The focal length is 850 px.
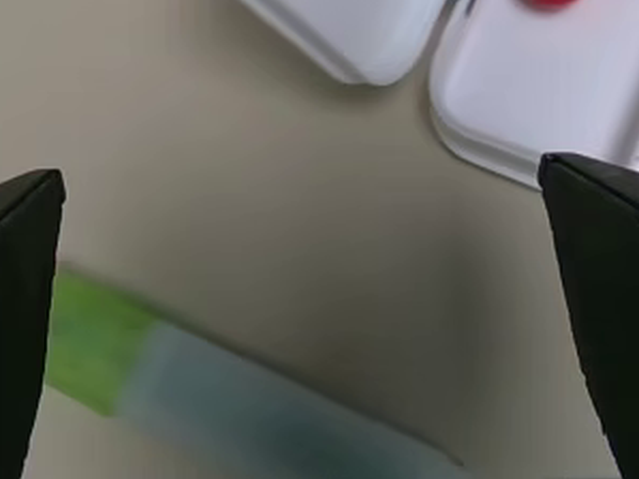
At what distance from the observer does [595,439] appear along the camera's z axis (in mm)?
187

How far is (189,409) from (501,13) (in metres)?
0.119

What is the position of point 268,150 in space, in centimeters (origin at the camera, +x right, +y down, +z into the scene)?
(-1.3, -2.2, 20.9)

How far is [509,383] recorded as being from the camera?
0.191 meters

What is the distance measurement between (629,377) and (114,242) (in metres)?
0.141

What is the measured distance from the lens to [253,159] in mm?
209

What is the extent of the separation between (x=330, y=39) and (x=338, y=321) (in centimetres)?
6.5

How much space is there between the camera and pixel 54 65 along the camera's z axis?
0.221m

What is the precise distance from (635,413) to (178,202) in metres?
0.134

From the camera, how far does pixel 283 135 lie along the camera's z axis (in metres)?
0.209

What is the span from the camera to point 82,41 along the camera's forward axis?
0.221 metres

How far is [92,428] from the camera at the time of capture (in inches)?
8.05

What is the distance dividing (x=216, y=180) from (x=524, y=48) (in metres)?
0.080

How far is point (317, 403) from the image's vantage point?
0.196 meters

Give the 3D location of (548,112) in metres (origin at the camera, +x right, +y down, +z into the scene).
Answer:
(0.052, -0.029, 0.197)

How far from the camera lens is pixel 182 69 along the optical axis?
215 millimetres

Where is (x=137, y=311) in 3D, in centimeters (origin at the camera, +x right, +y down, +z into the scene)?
(-4.4, 1.7, 20.3)
